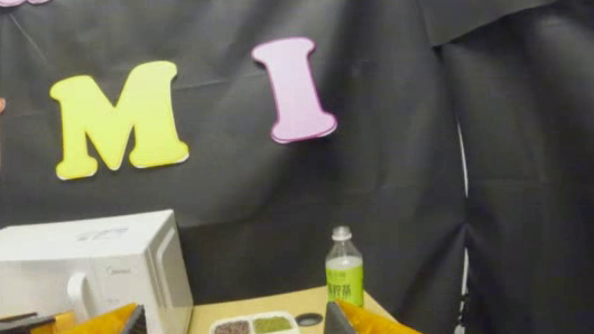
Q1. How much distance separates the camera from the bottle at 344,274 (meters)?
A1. approx. 0.58 meters

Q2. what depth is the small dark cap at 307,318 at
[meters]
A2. approx. 0.68 meters

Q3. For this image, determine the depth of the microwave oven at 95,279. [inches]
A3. approx. 16 inches

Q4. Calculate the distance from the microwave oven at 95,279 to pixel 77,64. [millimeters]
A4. approx. 708 millimeters

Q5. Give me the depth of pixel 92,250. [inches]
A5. approx. 17 inches

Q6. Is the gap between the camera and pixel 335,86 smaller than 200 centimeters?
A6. yes

